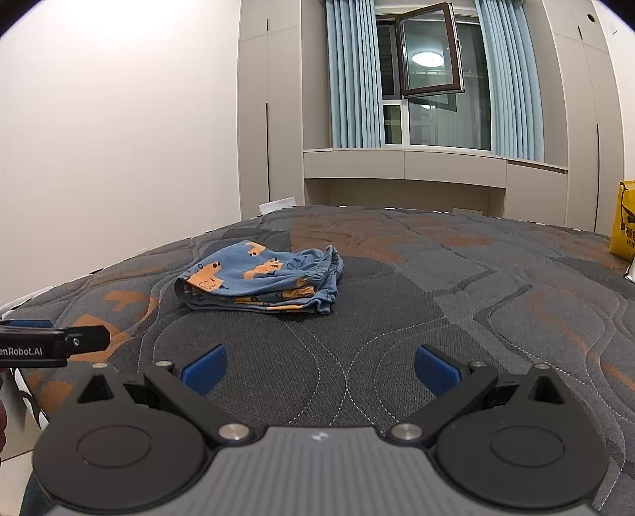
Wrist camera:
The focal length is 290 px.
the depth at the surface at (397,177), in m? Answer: 1.78
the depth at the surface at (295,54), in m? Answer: 1.70
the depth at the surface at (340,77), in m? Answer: 2.07
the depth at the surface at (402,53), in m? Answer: 1.99
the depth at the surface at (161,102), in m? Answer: 1.38
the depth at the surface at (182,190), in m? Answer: 1.70
